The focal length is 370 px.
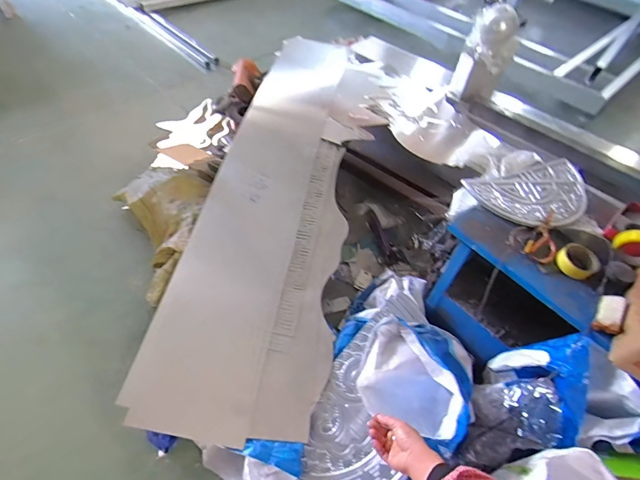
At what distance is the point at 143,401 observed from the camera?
116.1cm

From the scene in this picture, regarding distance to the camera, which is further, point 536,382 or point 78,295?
point 78,295

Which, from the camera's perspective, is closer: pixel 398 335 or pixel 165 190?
pixel 398 335

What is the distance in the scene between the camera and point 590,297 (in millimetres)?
885

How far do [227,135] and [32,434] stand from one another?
1.611 metres

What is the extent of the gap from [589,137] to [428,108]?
0.878 metres

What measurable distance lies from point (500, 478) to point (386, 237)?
110.3 cm

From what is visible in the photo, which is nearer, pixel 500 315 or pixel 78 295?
pixel 500 315

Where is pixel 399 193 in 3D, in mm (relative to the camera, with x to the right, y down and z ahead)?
(393, -233, 1836)

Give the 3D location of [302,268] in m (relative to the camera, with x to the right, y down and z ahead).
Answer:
(-0.070, 0.112, 1.443)

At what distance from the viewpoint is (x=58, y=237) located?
6.063 feet

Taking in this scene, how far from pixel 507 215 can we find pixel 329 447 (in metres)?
0.882

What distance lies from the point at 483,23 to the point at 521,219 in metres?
1.308

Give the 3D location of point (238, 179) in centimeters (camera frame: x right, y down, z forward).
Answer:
(-35.6, -26.6, 161.5)

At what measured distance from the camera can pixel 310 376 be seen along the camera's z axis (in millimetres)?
1260

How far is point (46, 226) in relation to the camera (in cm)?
188.6

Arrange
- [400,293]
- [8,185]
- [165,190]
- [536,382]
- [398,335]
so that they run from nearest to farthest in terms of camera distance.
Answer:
[536,382] < [398,335] < [400,293] < [165,190] < [8,185]

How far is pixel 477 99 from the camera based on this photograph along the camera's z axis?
213.5cm

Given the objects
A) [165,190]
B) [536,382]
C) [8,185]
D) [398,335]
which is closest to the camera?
[536,382]

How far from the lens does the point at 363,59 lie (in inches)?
88.55

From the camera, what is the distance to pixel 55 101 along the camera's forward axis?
2265 mm

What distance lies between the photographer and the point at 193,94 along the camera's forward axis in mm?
2397

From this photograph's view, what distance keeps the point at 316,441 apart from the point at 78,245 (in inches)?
58.33
